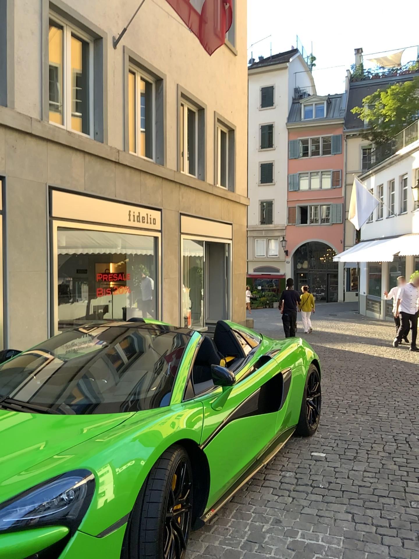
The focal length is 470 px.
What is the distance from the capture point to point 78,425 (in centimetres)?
217

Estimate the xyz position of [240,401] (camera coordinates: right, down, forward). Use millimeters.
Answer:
(204, 833, 3021)

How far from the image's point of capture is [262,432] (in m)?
3.29

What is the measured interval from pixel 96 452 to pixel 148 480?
0.28 m

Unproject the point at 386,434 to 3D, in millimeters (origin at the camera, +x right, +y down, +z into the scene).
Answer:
(1696, 1538, 4441)

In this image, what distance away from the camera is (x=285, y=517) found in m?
2.81

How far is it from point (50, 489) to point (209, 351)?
4.31 feet

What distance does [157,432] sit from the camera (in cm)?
214

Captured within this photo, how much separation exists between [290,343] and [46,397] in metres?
2.41

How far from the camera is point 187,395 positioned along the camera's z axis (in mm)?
2658

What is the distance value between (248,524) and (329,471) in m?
1.03

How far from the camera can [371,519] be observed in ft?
9.10

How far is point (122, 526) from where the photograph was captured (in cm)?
187

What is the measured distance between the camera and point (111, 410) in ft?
7.70

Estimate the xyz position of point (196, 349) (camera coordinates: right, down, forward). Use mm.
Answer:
(-76, 472, 2889)

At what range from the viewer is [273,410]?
11.7 feet
